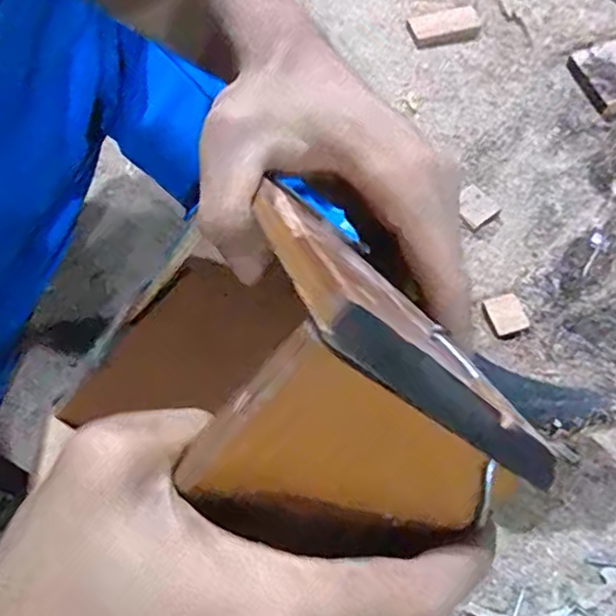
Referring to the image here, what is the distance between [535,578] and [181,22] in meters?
0.443

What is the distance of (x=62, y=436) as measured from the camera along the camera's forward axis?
0.970 feet

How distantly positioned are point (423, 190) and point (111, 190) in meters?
0.485

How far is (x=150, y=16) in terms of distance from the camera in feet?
1.074

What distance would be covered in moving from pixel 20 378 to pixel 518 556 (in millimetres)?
436

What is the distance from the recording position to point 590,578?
0.473 meters

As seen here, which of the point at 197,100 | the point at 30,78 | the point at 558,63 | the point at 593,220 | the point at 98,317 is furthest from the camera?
the point at 558,63

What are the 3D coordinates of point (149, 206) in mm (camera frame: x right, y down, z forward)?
(-164, -102, 637)

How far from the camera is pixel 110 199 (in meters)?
0.633

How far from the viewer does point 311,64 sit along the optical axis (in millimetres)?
254

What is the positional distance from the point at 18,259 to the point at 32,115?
98 millimetres

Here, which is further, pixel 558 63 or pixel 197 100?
pixel 558 63

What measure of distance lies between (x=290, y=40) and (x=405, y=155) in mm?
77

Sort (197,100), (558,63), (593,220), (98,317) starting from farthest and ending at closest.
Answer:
1. (558,63)
2. (593,220)
3. (98,317)
4. (197,100)

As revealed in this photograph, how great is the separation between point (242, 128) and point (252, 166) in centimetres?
1.5

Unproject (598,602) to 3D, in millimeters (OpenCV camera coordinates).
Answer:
(212, 218, 464)

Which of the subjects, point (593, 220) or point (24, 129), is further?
point (593, 220)

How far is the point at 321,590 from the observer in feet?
0.474

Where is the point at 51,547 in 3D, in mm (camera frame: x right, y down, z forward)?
(-62, 58, 143)

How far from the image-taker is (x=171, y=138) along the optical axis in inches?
19.13

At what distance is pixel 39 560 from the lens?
141 mm

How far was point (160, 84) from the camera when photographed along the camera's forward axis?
0.469 m
